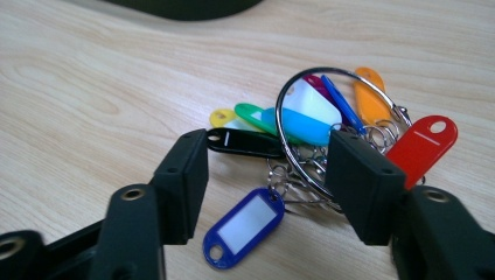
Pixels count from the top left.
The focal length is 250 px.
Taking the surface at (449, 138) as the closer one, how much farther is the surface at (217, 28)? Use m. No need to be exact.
About 0.09 m.
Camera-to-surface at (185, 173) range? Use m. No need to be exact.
Roughly 0.07 m.
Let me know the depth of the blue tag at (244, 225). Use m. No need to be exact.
Looks like 0.13 m.
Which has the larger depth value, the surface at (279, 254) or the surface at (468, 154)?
The surface at (468, 154) is farther.
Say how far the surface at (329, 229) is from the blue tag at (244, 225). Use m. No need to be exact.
That's roughly 0.04 m.
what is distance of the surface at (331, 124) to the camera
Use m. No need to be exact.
I'd say 0.14 m.
